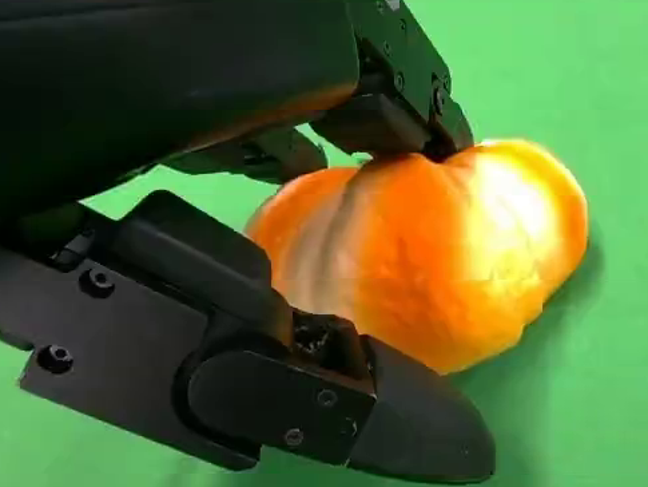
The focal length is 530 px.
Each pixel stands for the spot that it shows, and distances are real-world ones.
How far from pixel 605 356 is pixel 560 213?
40 mm

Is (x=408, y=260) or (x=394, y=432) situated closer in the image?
(x=394, y=432)

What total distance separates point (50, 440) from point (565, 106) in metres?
0.241

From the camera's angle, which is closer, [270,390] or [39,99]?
[39,99]

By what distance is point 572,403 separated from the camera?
5.03 inches

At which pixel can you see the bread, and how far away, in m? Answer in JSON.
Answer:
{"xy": [456, 245], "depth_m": 0.125}

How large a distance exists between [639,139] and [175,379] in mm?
187

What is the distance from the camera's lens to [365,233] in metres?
0.127

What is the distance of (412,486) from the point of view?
13.0 cm

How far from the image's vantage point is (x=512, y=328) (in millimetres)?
128

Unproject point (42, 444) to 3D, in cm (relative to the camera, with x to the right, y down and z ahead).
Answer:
(-9.9, 7.1, 19.3)

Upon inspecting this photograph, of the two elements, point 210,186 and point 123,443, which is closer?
point 123,443

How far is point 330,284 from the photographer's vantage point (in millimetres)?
128

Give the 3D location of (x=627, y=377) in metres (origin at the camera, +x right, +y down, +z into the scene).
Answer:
(0.077, 0.034, 0.127)

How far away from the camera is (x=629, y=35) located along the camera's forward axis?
24.4 cm

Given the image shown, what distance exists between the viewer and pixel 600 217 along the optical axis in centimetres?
16.7

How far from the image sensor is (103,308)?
0.248ft

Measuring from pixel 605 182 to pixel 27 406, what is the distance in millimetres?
233
